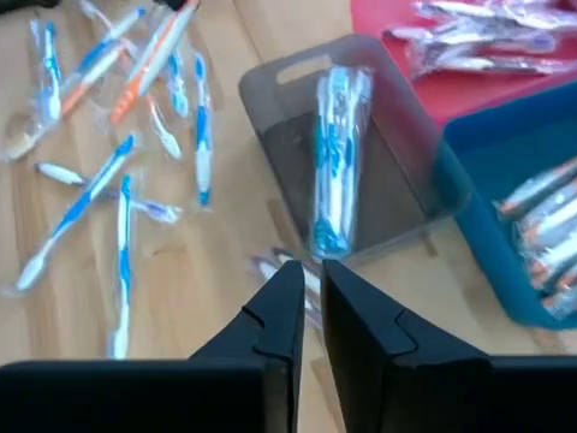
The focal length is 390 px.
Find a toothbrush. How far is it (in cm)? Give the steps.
Position in the image: (36, 264)
Endpoints: (17, 290), (133, 136)
Size in the image = sqrt((133 - 17)^2 + (290 - 136)^2) = 193 px
Physical size: about 18.9 cm
Depth = focal length * physical size / size in the image = 390 * 18.9 / 193 = 38.2 cm
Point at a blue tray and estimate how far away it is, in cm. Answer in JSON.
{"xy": [517, 138], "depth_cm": 39.1}
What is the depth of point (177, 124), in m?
0.438
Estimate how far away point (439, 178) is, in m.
0.354
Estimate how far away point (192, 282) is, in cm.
36.6
